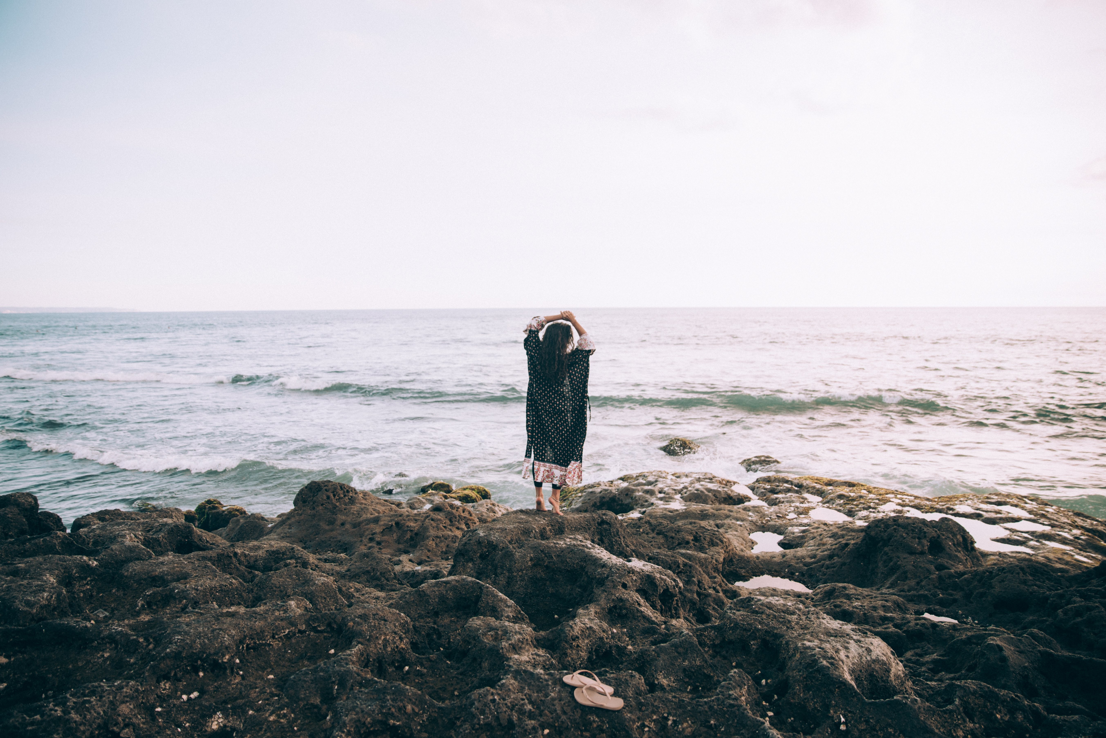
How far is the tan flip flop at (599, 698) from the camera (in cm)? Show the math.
Opposite edges: (574, 693), (623, 701)
Actual size ≈ 22.7 cm
Size in pixels = √((623 - 574)² + (701 - 693)²) = 50 px
Focal length ≈ 520 px
Distance from the camera = focal length × actual size / size in pixels = 520 × 22.7 / 50 = 236.1 cm
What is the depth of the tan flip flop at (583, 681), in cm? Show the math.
Opposite edges: (563, 677), (614, 690)
Actual size ≈ 24.6 cm
Size in pixels = √((614 - 563)² + (690 - 677)²) = 53 px
Distance from the camera = focal length × actual size / size in pixels = 520 × 24.6 / 53 = 241.4 cm
